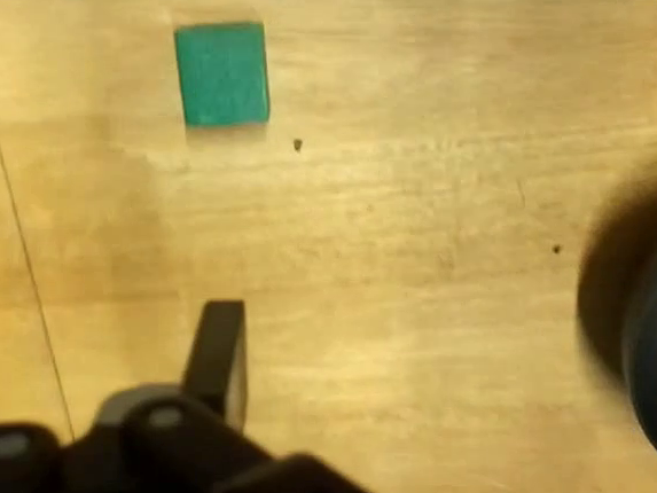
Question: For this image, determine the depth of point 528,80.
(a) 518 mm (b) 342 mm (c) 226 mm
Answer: b

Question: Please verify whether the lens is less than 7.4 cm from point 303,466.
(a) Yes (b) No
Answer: b

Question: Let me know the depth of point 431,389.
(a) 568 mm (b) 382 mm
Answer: b

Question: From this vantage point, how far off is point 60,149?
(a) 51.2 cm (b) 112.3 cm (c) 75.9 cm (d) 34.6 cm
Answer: d

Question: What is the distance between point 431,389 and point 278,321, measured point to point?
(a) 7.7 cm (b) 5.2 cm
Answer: a

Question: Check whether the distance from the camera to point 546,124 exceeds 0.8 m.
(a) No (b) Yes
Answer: a

